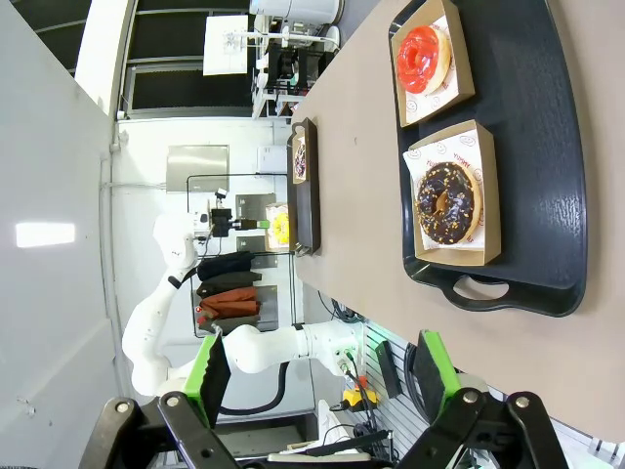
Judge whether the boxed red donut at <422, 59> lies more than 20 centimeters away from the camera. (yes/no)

Yes.

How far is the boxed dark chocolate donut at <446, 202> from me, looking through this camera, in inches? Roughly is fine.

Approximately 15 inches.

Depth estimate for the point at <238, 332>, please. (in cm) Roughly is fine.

Approximately 105 centimeters.

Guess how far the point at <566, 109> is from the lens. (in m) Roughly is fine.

Approximately 0.24 meters.

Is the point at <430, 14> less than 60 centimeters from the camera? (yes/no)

Yes.

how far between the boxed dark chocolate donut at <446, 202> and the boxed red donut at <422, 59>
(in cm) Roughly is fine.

Approximately 18 centimeters.

